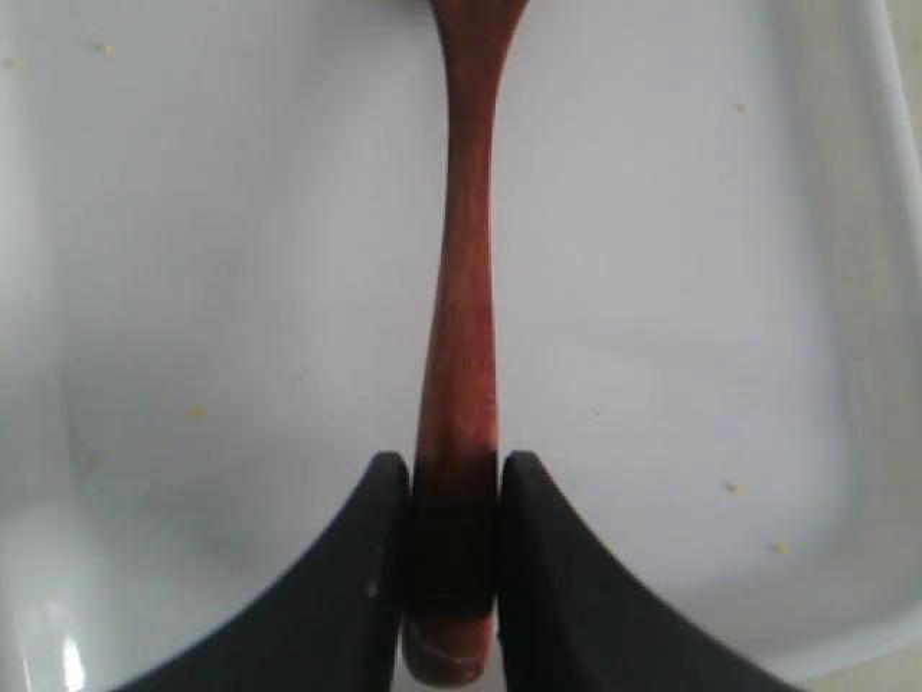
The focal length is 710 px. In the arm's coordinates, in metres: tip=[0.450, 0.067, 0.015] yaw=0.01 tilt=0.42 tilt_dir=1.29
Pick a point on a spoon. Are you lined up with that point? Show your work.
Spoon: at (453, 534)
Spot straight below the gripper: (454, 504)
Gap right in the image ≈ -0.004 m
Gap up in the image ≈ 0.000 m
Image right, in the arm's axes = (cos(yaw), sin(yaw)) = (cos(0.01), sin(0.01)) = (1.000, 0.010)
Image up, in the arm's axes = (-sin(yaw), cos(yaw)) = (-0.010, 1.000)
Move = gap right · image right + gap up · image up = -0.004 · (1.000, 0.010) + 0.000 · (-0.010, 1.000) = (-0.004, 0.000) m
Target = tip + move = (0.450, 0.067) + (-0.004, 0.000) = (0.446, 0.067) m
Length of the move = √((-0.004)² + 0.000²) = 0.004 m
Lined up (within 0.02 m)? 0.004 < 0.02, so yes
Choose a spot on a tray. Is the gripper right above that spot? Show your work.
Tray: at (222, 166)
Spot straight below the gripper: (454, 504)
Gap right in the image ≈ -0.044 m
Gap up in the image ≈ 0.060 m
Image right, in the arm's axes = (cos(yaw), sin(yaw)) = (cos(0.01), sin(0.01)) = (1.000, 0.010)
Image up, in the arm's axes = (-sin(yaw), cos(yaw)) = (-0.010, 1.000)
Move = gap right · image right + gap up · image up = -0.044 · (1.000, 0.010) + 0.060 · (-0.010, 1.000) = (-0.045, 0.060) m
Target = tip + move = (0.450, 0.067) + (-0.045, 0.060) = (0.405, 0.127) m
Length of the move = √((-0.045)² + 0.060²) = 0.075 m
Lined up (within 0.02 m)? 0.075 ≥ 0.02, so no
